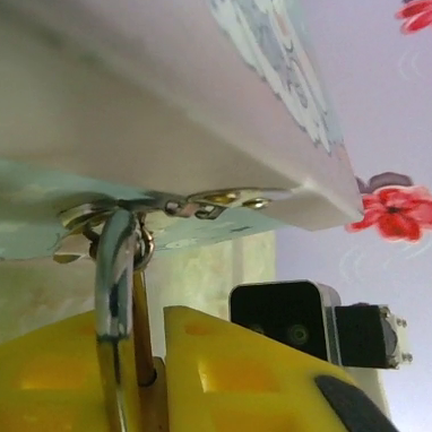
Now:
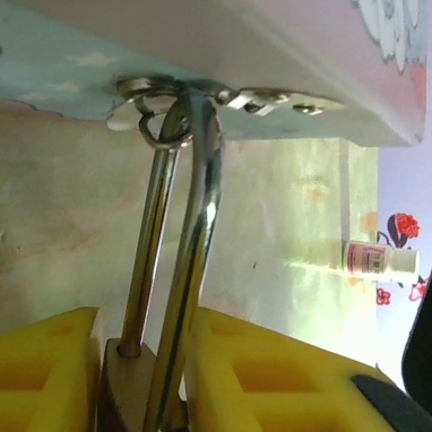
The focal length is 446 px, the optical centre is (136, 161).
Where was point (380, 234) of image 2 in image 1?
hidden
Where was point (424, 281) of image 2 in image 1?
hidden
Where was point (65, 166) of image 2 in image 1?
out of view
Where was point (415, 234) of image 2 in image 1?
hidden
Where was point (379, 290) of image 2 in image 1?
hidden
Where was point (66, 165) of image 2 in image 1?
out of view
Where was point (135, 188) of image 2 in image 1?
[13, 330]
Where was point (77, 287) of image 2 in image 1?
out of view
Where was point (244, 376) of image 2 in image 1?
on the gripper
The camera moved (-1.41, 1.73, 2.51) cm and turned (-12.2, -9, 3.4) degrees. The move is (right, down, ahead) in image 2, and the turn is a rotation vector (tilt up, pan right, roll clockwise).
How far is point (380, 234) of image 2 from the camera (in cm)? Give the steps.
Same point in image 1: hidden, so can't triangulate
Depth by eye ≈ 54.6 cm
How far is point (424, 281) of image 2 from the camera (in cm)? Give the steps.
Same point in image 1: hidden, so can't triangulate
Depth by eye ≈ 51.8 cm
